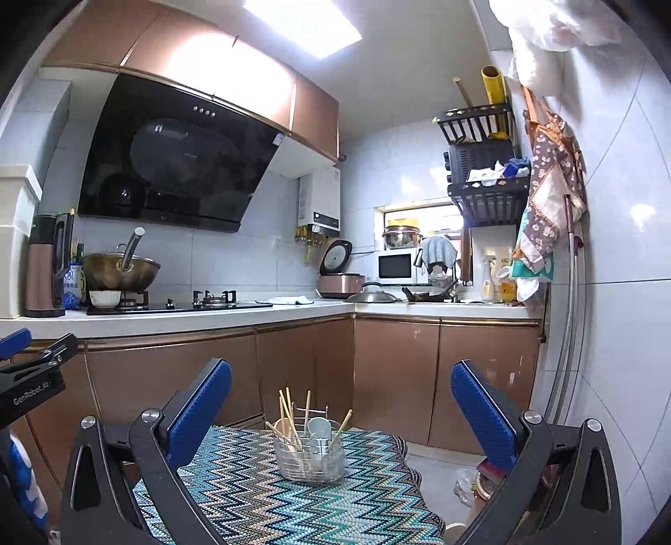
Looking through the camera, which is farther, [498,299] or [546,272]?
[498,299]

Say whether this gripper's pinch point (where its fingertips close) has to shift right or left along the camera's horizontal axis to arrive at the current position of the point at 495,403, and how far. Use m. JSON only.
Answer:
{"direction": "right", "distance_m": 0.059}

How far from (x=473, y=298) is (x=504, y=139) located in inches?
37.71

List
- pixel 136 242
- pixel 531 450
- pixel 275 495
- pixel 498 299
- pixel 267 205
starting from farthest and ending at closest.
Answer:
pixel 267 205 > pixel 498 299 > pixel 136 242 > pixel 275 495 > pixel 531 450

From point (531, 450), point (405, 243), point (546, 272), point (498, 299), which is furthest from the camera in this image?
point (405, 243)

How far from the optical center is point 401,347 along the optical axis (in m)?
1.168

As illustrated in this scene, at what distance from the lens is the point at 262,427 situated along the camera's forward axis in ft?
2.706

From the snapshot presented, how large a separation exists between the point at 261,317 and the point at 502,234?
4.688 feet

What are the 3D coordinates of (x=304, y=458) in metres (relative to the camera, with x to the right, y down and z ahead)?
(-0.074, 0.346, 0.433)

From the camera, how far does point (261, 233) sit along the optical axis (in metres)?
1.521

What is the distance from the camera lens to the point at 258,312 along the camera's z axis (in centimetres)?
83.5

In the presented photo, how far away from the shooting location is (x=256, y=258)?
149.4 centimetres

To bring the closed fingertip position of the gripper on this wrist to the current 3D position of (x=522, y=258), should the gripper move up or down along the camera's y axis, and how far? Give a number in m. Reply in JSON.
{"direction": "up", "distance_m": 0.124}

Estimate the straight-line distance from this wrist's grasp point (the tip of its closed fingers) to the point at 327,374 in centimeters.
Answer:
108.5

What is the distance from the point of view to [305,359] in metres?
1.028

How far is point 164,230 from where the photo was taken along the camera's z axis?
102.2 centimetres

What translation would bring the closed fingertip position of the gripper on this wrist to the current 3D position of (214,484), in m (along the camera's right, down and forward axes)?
(-0.274, 0.388, 0.253)

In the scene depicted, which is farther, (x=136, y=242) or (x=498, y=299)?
(x=498, y=299)

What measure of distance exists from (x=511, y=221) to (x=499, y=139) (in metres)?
0.512

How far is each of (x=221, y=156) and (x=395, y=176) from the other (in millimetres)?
1299

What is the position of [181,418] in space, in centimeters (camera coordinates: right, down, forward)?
(-5.7, 4.7, 7.1)

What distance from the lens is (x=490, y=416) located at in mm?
79

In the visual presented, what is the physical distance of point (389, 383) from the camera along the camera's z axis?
3.929 ft

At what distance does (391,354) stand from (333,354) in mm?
275

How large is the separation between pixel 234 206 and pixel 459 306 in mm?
1173

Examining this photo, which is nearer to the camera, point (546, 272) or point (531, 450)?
point (531, 450)

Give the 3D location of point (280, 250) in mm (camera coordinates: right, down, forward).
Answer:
(-397, -234, 1652)
